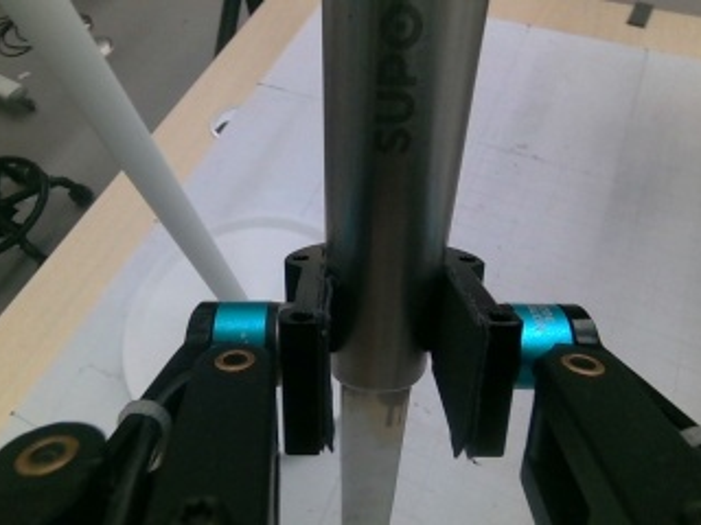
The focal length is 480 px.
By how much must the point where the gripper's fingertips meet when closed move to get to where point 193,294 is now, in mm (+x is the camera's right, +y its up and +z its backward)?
(-137, -19, -281)

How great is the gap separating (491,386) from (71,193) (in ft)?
4.715

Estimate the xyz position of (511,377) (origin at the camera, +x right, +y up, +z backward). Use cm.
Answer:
(2.5, -1.8, -7.5)

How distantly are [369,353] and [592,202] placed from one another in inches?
15.99

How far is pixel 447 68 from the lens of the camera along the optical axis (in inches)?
2.77

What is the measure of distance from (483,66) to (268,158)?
0.261 metres

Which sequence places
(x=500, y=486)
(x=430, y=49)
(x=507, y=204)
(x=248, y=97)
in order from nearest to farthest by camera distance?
1. (x=430, y=49)
2. (x=500, y=486)
3. (x=507, y=204)
4. (x=248, y=97)

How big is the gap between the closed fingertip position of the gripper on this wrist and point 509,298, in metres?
0.304

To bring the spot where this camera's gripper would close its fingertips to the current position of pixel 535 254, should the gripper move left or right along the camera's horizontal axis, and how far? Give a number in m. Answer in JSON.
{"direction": "right", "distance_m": 0.152}

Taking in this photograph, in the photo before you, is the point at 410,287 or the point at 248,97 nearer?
the point at 410,287

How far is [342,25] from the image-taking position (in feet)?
0.222

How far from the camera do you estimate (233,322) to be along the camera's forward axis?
83mm

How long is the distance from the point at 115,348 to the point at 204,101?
0.981ft

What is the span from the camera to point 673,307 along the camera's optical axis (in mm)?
381

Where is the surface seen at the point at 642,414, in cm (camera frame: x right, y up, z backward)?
(3.6, -1.9, -5.9)

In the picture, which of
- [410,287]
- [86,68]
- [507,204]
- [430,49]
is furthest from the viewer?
[507,204]

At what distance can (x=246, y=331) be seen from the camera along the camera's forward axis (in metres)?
0.082

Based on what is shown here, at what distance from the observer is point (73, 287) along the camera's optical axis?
421 millimetres

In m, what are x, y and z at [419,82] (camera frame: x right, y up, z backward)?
(0.010, 0.026, -0.069)

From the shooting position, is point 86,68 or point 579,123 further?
point 579,123

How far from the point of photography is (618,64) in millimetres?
523

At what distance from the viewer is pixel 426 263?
0.089 metres

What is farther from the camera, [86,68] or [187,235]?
[187,235]

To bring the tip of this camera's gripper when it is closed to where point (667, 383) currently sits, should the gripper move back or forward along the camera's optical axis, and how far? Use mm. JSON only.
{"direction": "forward", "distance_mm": 239}

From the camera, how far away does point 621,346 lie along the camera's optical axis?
14.49 inches

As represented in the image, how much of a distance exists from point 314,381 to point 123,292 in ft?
1.270

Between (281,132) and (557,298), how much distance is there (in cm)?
31.0
